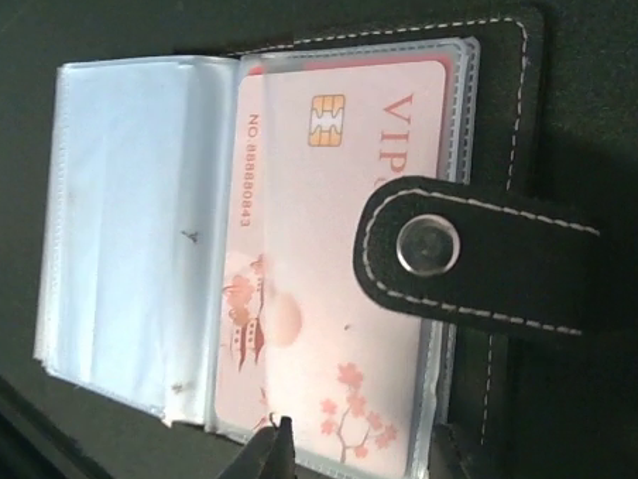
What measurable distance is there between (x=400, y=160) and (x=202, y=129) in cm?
5.6

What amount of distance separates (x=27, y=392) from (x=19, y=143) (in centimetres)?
9.2

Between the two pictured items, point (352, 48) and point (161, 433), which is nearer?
point (352, 48)

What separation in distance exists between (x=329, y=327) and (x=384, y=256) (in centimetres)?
4.0

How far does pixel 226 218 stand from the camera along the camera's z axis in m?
0.138

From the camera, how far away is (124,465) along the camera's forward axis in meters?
0.170

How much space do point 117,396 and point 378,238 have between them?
10.7cm

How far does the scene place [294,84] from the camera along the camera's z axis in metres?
0.128

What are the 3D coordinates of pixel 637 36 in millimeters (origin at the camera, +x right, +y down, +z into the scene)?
(56, -36, 95)

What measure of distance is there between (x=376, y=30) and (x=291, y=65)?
2.1cm

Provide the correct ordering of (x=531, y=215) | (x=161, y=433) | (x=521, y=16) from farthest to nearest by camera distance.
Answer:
(x=161, y=433) → (x=521, y=16) → (x=531, y=215)

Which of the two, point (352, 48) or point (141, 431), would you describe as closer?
point (352, 48)

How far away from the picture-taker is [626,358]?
93 mm

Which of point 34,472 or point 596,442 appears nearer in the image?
point 596,442

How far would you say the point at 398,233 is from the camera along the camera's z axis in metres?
0.085

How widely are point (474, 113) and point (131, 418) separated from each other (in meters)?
0.133

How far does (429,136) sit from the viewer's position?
109mm

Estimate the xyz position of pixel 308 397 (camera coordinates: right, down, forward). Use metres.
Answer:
(-0.002, 0.036, 0.124)

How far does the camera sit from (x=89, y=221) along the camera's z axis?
0.540 feet

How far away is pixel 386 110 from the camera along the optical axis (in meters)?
0.114

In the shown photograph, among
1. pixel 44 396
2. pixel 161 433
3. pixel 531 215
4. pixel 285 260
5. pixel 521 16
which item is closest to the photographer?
pixel 531 215

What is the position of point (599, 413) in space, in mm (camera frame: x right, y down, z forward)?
(50, 31, 95)

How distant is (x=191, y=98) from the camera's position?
14.4cm
